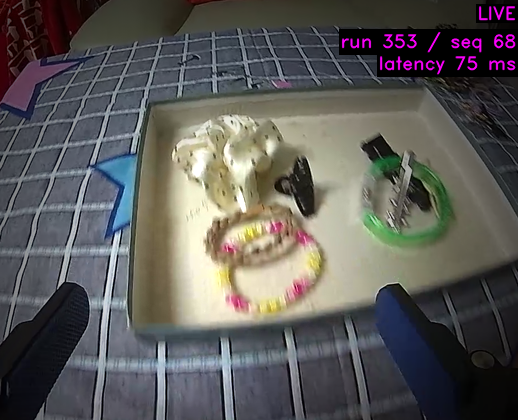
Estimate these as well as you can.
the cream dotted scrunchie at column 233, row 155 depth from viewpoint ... 24 cm
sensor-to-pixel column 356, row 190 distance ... 27 cm
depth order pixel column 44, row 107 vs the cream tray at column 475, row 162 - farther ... pixel column 44, row 107
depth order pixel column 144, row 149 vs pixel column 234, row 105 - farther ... pixel column 234, row 105
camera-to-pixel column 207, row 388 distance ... 18 cm
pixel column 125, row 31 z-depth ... 63 cm
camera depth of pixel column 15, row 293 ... 21 cm
